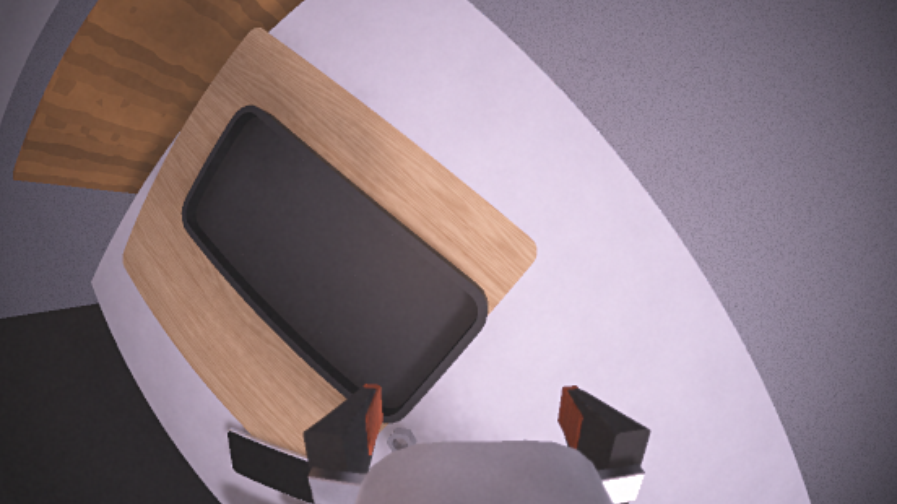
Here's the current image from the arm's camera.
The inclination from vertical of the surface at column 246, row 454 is 90°.
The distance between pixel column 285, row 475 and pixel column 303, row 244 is 288 millimetres.
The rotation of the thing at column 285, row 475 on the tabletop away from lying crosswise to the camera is 7°.
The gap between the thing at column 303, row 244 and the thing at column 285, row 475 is 108 millimetres.
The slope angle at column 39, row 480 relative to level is 90°.
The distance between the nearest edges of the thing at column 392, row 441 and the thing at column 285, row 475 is 88 millimetres.
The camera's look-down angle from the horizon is 82°.
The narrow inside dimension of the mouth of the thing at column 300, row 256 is 149 millimetres.
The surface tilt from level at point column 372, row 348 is 0°.
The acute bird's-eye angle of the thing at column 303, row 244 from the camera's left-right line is 38°.
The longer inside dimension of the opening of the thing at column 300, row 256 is 326 millimetres.
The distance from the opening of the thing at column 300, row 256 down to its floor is 17 millimetres.
